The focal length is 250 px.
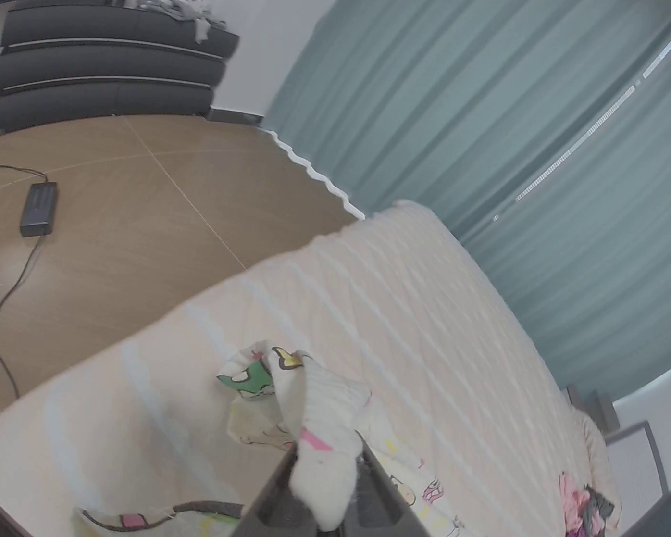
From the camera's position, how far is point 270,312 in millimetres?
267

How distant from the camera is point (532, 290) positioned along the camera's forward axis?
127.1 centimetres

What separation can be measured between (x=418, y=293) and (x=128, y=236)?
2.759 ft

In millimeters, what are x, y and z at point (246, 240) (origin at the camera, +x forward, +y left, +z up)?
(953, 348, 117)

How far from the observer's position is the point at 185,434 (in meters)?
0.14

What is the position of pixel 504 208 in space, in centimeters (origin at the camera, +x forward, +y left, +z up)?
(122.9, -93.4, 35.4)

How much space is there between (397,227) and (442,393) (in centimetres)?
47.9

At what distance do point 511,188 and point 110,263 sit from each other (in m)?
1.78

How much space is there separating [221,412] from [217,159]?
4.415ft

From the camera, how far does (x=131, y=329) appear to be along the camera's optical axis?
49.2 centimetres

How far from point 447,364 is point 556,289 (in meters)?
1.37

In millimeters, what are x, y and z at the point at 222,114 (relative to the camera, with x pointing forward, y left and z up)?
(1474, 748, 1064)

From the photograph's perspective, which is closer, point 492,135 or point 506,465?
point 506,465

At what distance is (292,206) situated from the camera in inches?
52.59

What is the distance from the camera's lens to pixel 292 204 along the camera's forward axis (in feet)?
4.43

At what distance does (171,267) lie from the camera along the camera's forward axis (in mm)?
674

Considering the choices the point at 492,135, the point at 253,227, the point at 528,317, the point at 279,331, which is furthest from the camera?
the point at 528,317

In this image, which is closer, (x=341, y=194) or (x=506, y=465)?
(x=506, y=465)

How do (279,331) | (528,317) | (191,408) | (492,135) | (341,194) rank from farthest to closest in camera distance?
(341,194) → (528,317) → (492,135) → (279,331) → (191,408)

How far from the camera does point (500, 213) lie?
1.25 m

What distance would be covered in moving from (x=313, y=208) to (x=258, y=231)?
1.684 feet

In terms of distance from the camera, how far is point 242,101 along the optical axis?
1.51 meters
